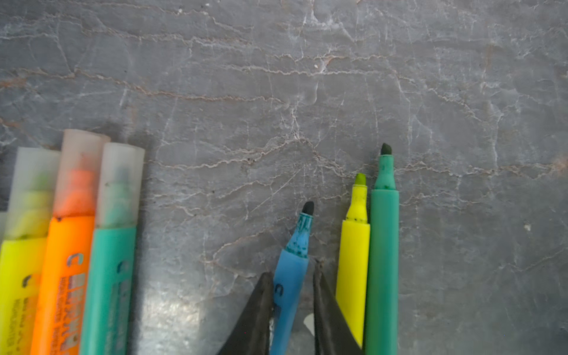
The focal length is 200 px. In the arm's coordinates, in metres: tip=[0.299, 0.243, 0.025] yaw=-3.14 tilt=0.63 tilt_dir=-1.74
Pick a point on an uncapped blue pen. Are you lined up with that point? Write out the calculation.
Uncapped blue pen: at (299, 240)
Spot straight below the gripper: (288, 284)
Gap right in the image ≈ 0.006 m
Gap up in the image ≈ 0.018 m
Image right, in the arm's axes = (cos(yaw), sin(yaw)) = (cos(-3.14), sin(-3.14)) = (-1.000, -0.002)
Image up, in the arm's axes = (-sin(yaw), cos(yaw)) = (0.002, -1.000)
Move = gap right × image right + gap up × image up = 0.006 × (-1.000, -0.002) + 0.018 × (0.002, -1.000) = (-0.006, -0.018) m
New position = tip + move = (0.299, 0.243) + (-0.006, -0.018) = (0.293, 0.225) m
Distance to move = √((-0.006)² + (-0.018)²) = 0.019 m
Lined up (within 0.02 m)? 0.019 < 0.02, so yes
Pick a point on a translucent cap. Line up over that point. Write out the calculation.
Translucent cap: at (120, 184)
Spot straight below the gripper: (288, 284)
Gap right in the image ≈ -0.077 m
Gap up in the image ≈ 0.043 m
Image right, in the arm's axes = (cos(yaw), sin(yaw)) = (cos(-3.14), sin(-3.14)) = (-1.000, -0.002)
Image up, in the arm's axes = (-sin(yaw), cos(yaw)) = (0.002, -1.000)
Move = gap right × image right + gap up × image up = -0.077 × (-1.000, -0.002) + 0.043 × (0.002, -1.000) = (0.077, -0.043) m
New position = tip + move = (0.299, 0.243) + (0.077, -0.043) = (0.376, 0.200) m
Distance to move = √(0.077² + (-0.043)²) = 0.088 m
Lined up already (within 0.02 m)? 0.088 ≥ 0.02, so no
